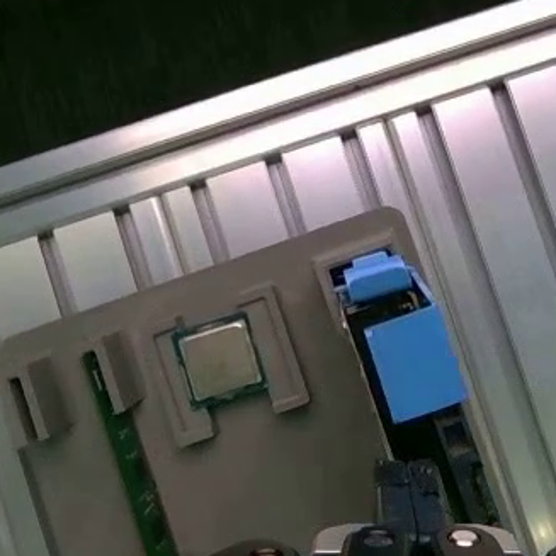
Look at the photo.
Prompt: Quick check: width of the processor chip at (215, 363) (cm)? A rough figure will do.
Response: ~3 cm

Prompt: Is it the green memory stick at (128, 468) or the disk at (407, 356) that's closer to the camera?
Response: the disk

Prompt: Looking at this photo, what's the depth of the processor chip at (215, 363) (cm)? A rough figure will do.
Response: ~31 cm

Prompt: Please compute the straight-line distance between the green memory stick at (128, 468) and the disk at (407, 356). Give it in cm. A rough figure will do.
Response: ~19 cm

